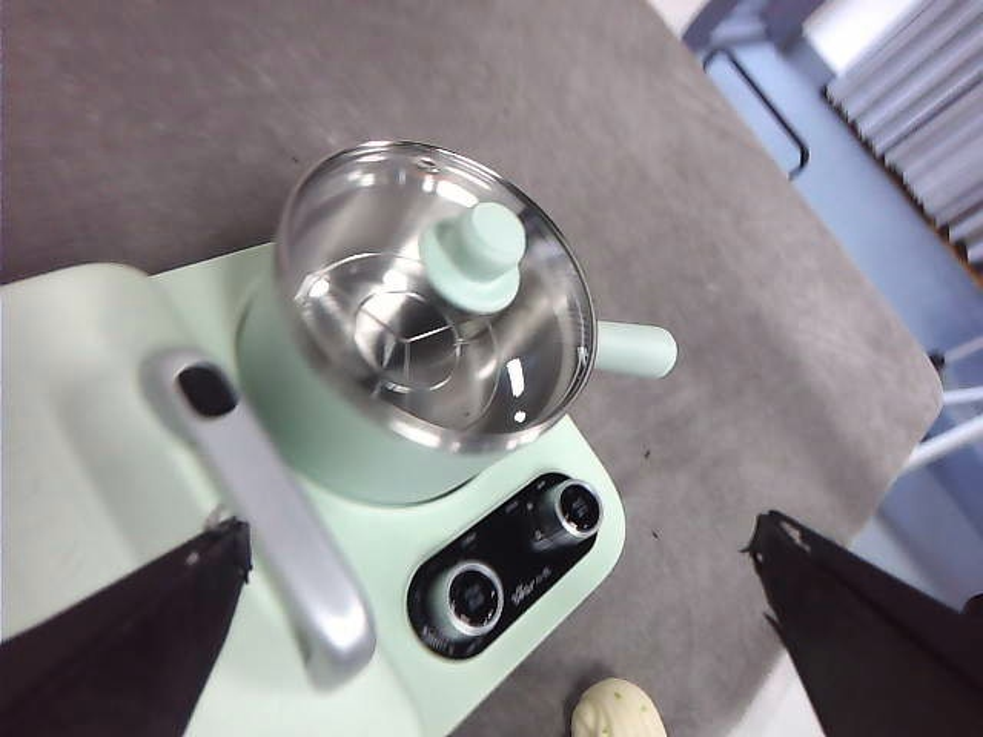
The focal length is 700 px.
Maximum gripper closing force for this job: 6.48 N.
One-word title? Cookware
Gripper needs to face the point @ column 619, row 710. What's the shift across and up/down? right 6.7 cm, down 25.7 cm
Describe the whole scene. A mint green cooking appliance sits on a grey-brown surface, with a lidded pot on top, a silver handle and a black panel with two knobs. A pale, ridged object lies near the bottom edge, and dark gripper fingers reach in from both lower corners. Blurry blue and white items are in the background at the upper right.
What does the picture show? A gripper's view of a mint green appliance with a glass-lidded pot on it, standing on a grey-brown surface.
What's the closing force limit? The closing force limit is 6.48 N.
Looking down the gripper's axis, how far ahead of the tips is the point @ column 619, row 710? 20.7 cm
